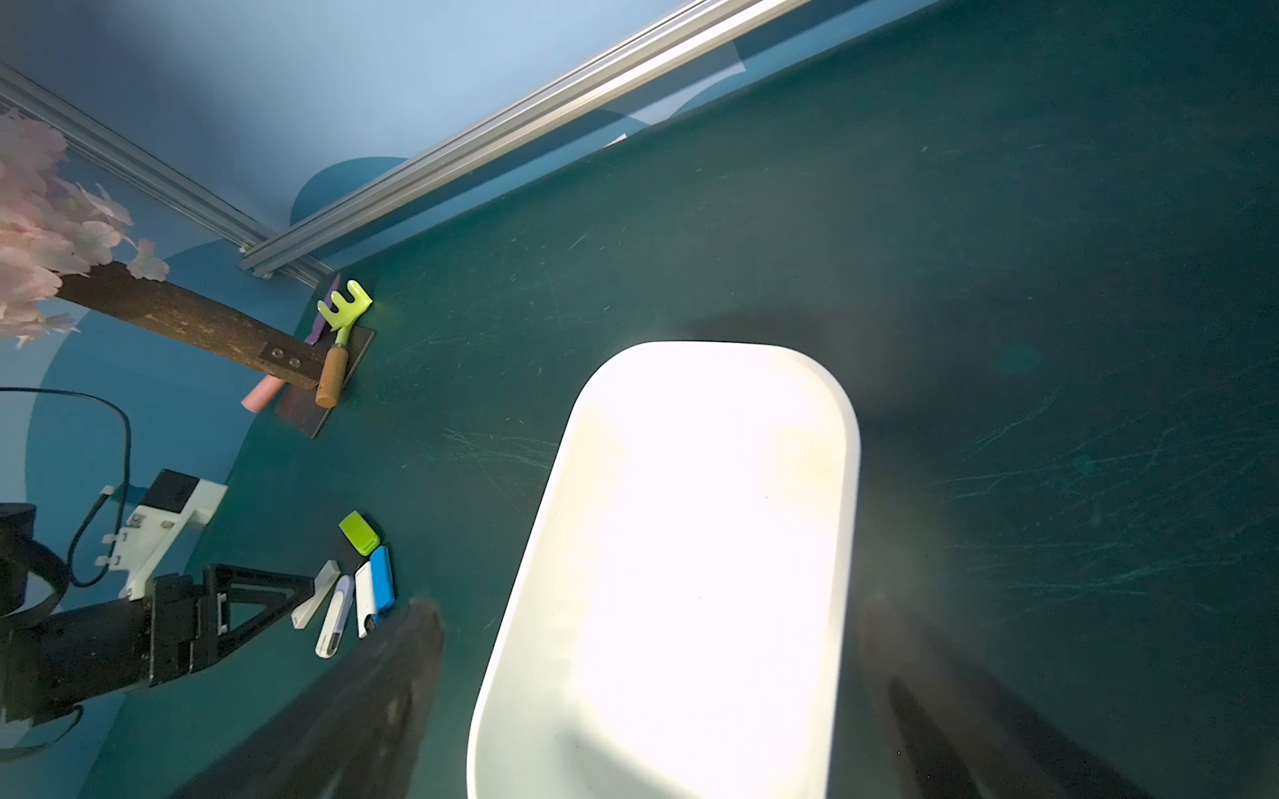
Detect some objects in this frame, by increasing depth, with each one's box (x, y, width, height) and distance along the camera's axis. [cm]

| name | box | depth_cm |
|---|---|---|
| white plastic tray | [467, 342, 392, 457] | 26.5 |
| green block | [339, 511, 41, 46] | 42.9 |

